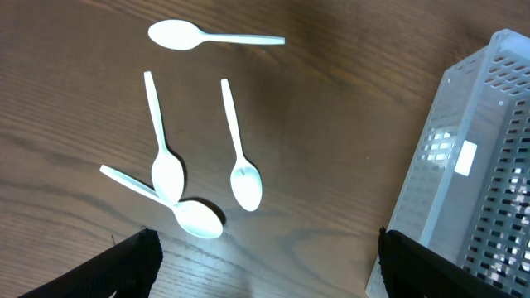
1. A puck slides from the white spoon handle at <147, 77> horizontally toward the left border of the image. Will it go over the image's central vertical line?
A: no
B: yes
A
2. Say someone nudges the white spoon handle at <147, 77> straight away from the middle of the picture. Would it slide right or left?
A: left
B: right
A
